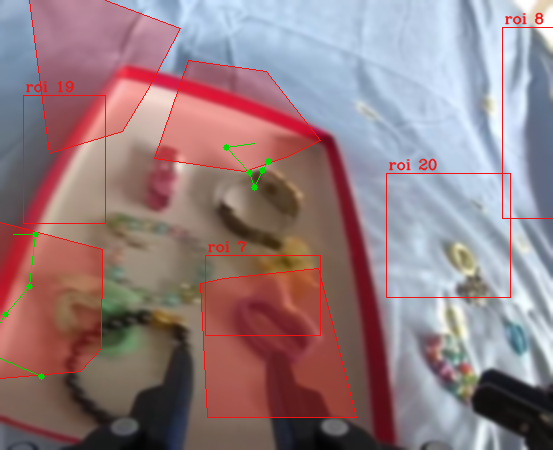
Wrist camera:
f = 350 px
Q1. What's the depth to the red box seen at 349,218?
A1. 27.4 centimetres.

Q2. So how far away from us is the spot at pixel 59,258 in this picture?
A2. Its depth is about 16.5 centimetres.

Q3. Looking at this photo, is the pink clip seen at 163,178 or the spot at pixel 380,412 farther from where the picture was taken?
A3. Farther: the pink clip seen at 163,178

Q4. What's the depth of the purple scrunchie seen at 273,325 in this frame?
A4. 19.3 centimetres or so.

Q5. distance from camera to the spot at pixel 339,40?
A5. 48.8 centimetres.

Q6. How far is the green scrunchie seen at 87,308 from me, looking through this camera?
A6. Approximately 14.9 centimetres.

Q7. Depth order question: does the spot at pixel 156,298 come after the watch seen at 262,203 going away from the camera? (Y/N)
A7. N

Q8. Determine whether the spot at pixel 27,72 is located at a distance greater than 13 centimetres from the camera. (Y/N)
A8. Y

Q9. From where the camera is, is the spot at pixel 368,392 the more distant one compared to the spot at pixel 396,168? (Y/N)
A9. N

